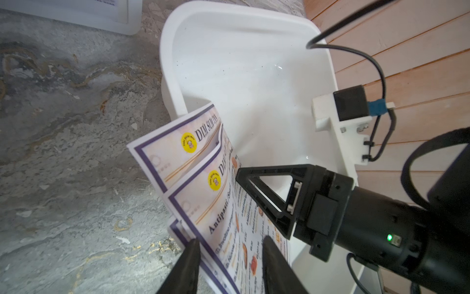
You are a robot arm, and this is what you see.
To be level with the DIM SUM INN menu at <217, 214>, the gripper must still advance 0.8 inches.
